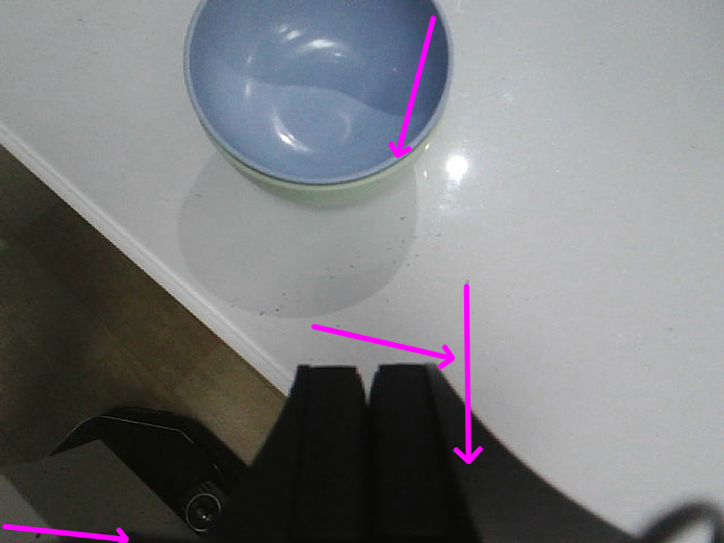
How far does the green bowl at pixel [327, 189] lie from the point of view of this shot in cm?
27.1 cm
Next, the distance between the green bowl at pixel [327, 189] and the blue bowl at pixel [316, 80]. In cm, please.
10.4 cm
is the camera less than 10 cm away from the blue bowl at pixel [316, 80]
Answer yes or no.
no
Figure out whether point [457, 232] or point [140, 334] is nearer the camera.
point [457, 232]
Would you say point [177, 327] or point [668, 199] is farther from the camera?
point [177, 327]
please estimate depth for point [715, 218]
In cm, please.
32.9 cm
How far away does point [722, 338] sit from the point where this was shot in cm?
30.1 cm
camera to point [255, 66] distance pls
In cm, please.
32.9 cm
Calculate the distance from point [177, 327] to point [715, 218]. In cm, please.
95.4 cm
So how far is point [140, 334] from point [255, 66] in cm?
87.5 cm
